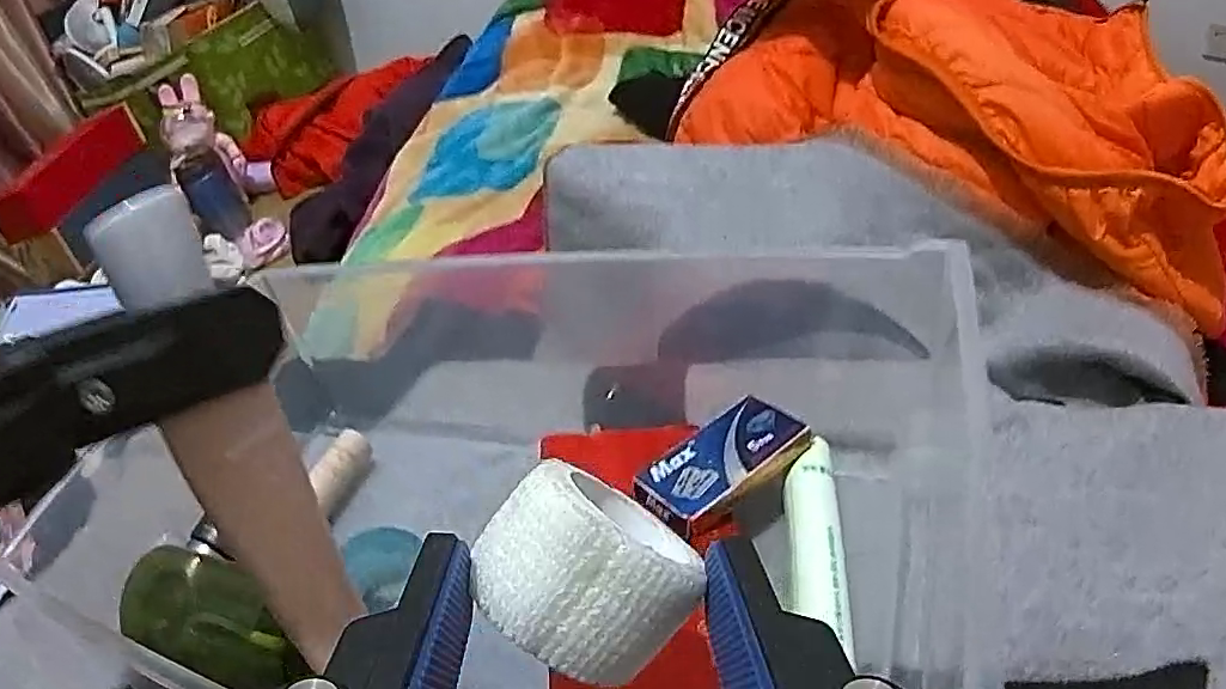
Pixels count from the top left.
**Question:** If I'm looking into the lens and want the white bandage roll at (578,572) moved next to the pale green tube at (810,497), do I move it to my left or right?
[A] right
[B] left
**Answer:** B

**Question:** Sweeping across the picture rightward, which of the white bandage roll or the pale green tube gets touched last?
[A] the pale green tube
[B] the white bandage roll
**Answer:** A

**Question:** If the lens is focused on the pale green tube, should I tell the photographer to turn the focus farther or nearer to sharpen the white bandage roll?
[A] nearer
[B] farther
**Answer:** A

